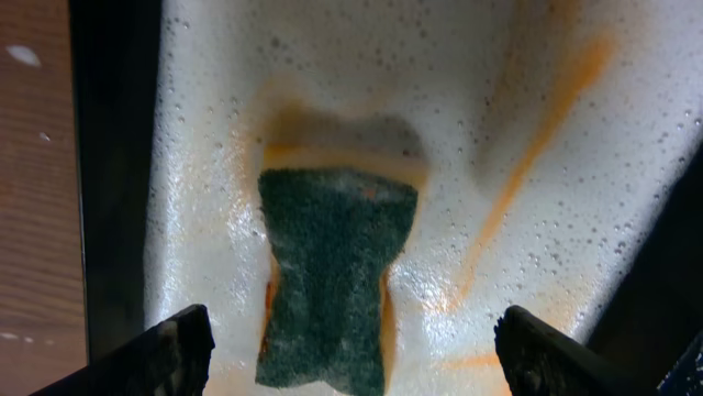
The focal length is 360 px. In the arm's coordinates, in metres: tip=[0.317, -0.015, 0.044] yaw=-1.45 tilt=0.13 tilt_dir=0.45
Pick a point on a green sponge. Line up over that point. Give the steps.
Green sponge: pixel (337, 209)
Going straight down, the gripper lands at: (354, 277)
Gap right in the picture ≈ -0.006 m
Gap up in the picture ≈ 0.023 m
Picture right, in the arm's axes = (cos(yaw), sin(yaw)) = (cos(-1.45), sin(-1.45)) = (0.121, -0.993)
Picture up, in the arm's axes = (-sin(yaw), cos(yaw)) = (0.993, 0.121)
Move = gap right × picture right + gap up × picture up = -0.006 × (0.121, -0.993) + 0.023 × (0.993, 0.121) = (0.022, 0.009) m
Target = tip + move = (0.317, -0.015) + (0.022, 0.009) = (0.339, -0.006) m
Length of the move = √(0.022² + 0.009²) = 0.024 m
Already lined up (within 0.02 m)? 0.024 ≥ 0.02, so no
